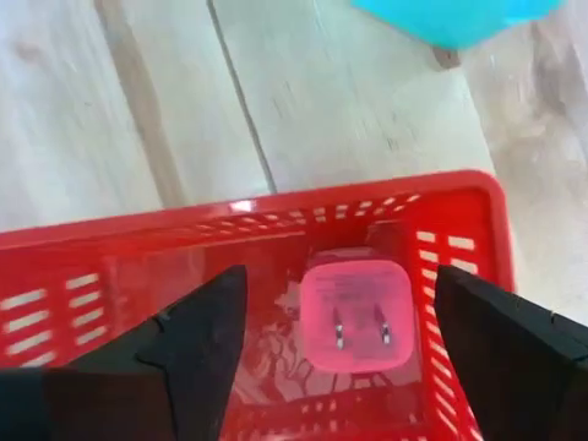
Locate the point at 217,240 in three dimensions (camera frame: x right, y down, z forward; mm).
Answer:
(-29, 8, 157)

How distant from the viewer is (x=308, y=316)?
0.124m

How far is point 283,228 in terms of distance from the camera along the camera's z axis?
0.149 m

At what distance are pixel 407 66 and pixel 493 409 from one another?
12.7cm

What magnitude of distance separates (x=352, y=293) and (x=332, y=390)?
64 millimetres

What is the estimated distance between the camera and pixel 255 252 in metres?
0.160

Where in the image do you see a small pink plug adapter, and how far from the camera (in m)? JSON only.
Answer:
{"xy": [357, 315], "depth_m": 0.123}

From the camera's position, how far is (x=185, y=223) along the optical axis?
108 millimetres

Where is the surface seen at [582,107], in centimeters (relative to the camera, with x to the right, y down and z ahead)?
(11.5, -4.5, 15.3)

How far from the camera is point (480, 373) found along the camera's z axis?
0.082m

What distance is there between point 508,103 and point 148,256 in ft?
0.514

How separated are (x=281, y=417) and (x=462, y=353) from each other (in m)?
0.103

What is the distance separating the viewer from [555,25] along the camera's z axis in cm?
15.2

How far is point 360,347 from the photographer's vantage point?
0.123 meters

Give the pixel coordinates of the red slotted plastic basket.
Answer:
(216, 232)

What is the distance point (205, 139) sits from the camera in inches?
6.46
